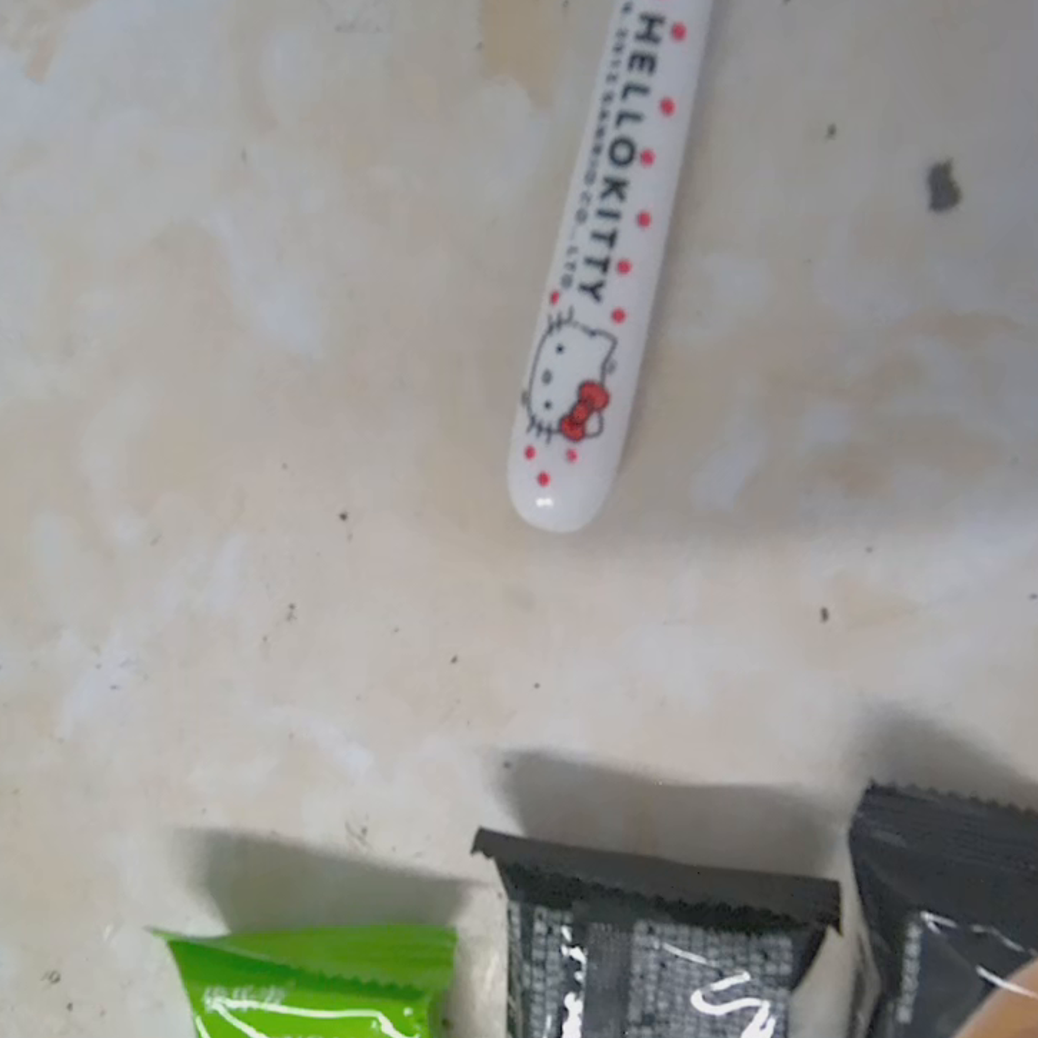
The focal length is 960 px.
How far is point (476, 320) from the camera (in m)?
0.143
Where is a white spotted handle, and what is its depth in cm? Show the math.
Location: (609, 232)
Edges: (595, 86), (697, 109)
Apparent size = sqrt((697 - 595)**2 + (109 - 86)**2) = 105 px
Physical size ~ 1.3 cm
Distance = focal length * physical size / apparent size = 960 * 1.3 / 105 = 11.9 cm
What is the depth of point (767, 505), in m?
0.139
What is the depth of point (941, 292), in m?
0.128
